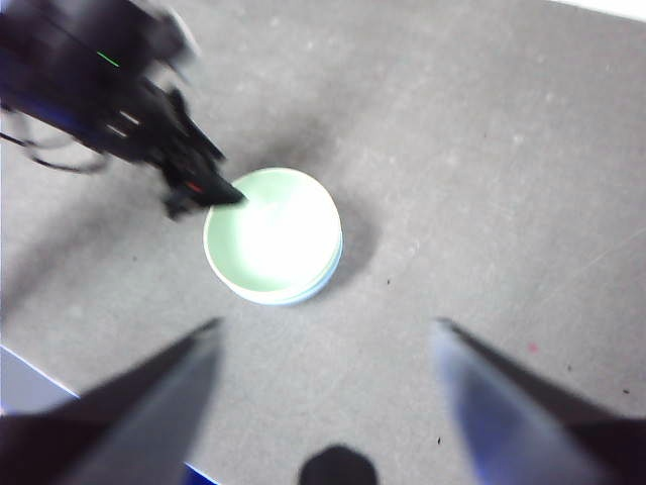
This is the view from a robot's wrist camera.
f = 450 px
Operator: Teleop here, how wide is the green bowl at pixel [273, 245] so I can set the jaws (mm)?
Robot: 138 millimeters
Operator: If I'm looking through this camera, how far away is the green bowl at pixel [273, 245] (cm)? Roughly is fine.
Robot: 52 centimeters
